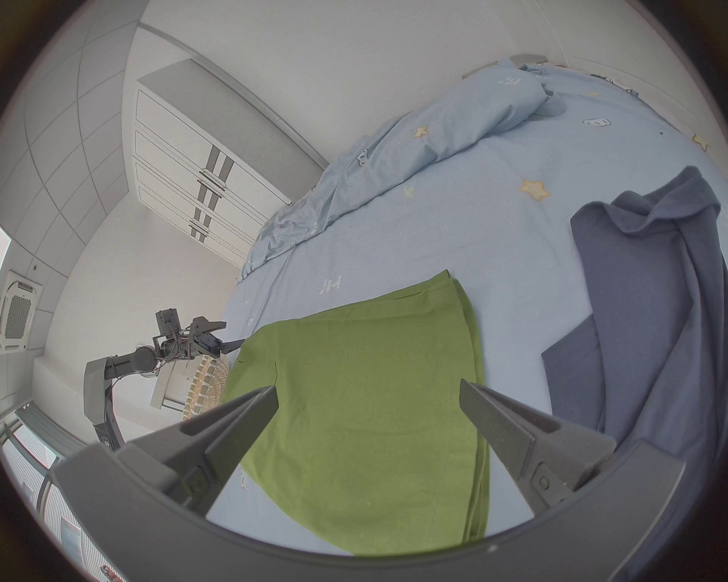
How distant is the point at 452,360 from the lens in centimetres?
15.2

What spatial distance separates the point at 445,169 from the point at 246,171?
1.26 metres

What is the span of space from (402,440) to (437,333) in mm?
98

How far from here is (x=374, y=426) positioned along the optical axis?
0.16 m

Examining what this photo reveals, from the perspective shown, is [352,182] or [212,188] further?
[212,188]

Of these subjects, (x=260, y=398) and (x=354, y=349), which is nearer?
(x=260, y=398)

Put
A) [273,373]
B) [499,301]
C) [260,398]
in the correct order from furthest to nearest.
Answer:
1. [273,373]
2. [499,301]
3. [260,398]

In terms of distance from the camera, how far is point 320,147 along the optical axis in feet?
4.21

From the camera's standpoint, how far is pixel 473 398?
0.08 metres

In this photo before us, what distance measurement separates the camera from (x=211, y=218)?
147.2 centimetres

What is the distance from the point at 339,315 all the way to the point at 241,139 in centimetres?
142.8

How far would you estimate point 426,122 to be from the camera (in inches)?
12.57

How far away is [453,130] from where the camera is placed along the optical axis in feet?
0.93

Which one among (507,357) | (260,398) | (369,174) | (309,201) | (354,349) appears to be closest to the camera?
(260,398)

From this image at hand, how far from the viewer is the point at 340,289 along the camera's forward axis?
1.062 ft

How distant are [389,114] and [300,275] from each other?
1.24 metres

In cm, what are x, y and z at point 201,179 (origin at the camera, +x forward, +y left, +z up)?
(107.7, 120.1, 83.8)

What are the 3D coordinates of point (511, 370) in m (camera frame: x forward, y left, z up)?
(0.121, -0.112, -0.059)

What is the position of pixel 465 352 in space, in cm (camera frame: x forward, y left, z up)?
(14.8, -8.4, -5.0)

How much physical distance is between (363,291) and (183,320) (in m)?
2.97

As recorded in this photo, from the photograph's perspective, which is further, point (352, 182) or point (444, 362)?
point (352, 182)

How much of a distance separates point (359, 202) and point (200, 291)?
2.67 m

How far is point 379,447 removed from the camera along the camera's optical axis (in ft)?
0.47
